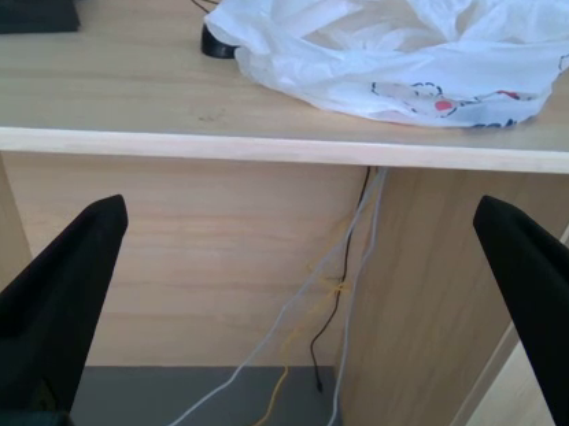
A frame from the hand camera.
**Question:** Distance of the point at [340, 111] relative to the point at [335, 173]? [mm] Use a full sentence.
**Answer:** The distance separating the point at [335, 173] and the point at [340, 111] is roughly 482 millimetres.

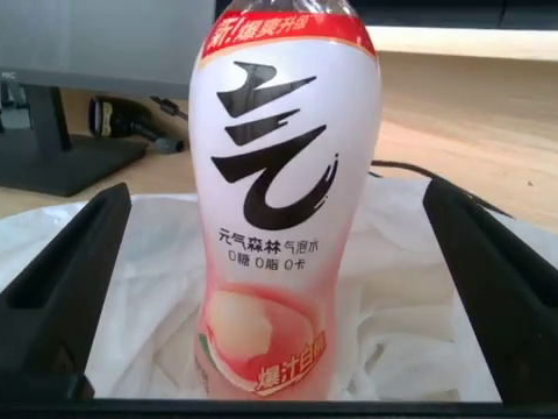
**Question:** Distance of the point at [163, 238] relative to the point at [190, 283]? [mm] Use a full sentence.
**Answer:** The distance separating the point at [190, 283] and the point at [163, 238] is roughly 32 millimetres.

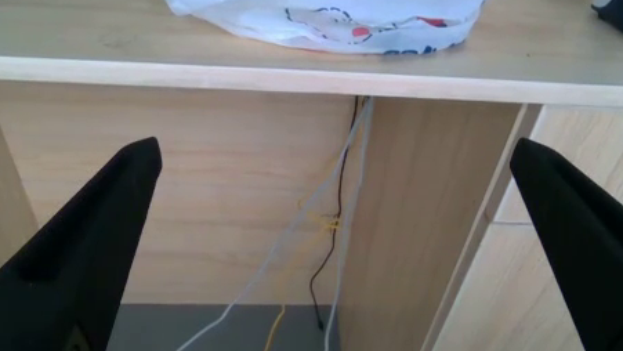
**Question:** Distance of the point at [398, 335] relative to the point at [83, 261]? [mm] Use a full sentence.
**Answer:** The distance separating the point at [83, 261] and the point at [398, 335] is roughly 665 millimetres.

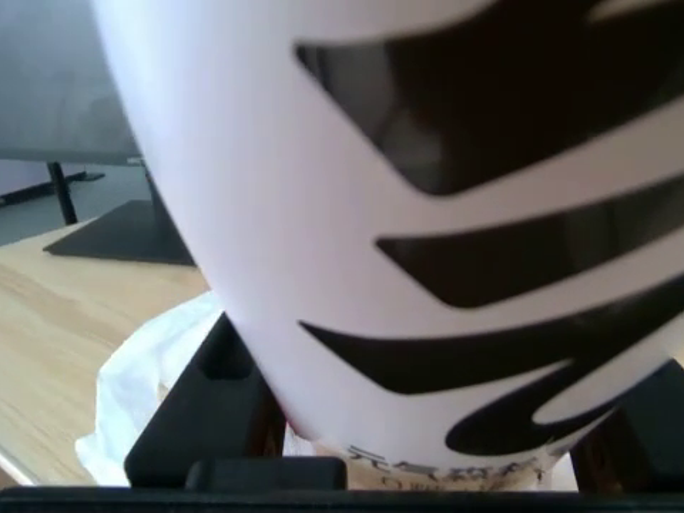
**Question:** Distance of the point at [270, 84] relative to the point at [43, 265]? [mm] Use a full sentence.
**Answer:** The distance separating the point at [43, 265] and the point at [270, 84] is roughly 680 millimetres.

